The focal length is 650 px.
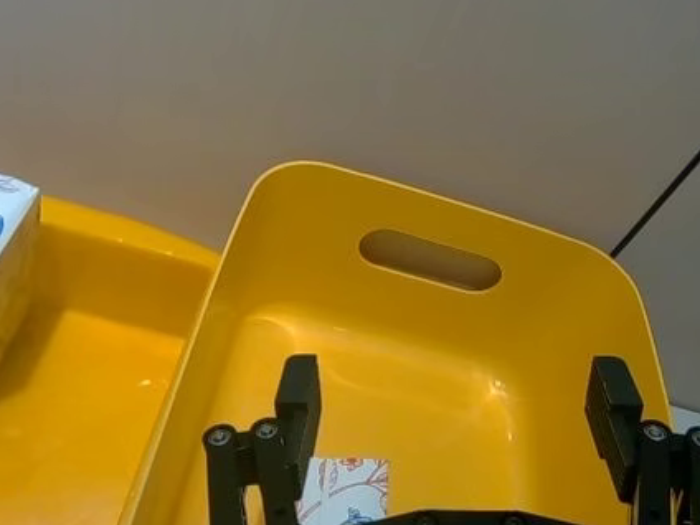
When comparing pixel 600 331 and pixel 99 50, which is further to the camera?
pixel 600 331

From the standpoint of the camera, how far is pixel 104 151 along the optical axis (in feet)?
1.108

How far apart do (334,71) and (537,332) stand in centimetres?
19.5

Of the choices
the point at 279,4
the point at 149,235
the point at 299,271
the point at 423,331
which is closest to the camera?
the point at 279,4

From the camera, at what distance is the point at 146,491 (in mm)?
212

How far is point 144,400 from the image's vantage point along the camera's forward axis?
0.339 m

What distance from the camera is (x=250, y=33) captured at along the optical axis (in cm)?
27.4

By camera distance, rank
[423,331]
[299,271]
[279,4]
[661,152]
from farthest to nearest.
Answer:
[423,331], [299,271], [661,152], [279,4]

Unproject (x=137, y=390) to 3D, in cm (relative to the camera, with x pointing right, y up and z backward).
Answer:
(-10.7, -6.5, -34.2)

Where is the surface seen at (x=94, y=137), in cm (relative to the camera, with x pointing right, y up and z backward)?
(-12.5, 6.2, -33.2)

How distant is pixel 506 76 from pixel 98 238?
0.199 m

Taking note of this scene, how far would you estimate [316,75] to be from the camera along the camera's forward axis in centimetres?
28.4

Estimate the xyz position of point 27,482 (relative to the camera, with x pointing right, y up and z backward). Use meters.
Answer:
(-0.143, -0.098, -0.304)

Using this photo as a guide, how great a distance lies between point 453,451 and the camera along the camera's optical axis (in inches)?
14.66

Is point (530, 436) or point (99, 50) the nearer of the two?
point (99, 50)

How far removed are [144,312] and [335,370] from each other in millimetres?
110

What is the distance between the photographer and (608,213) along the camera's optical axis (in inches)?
12.52

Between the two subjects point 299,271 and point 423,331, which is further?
point 423,331

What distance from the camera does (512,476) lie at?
1.218ft

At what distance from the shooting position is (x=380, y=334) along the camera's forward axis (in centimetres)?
39.6

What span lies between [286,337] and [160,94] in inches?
6.05

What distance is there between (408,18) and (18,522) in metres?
0.269

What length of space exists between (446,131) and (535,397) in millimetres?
182
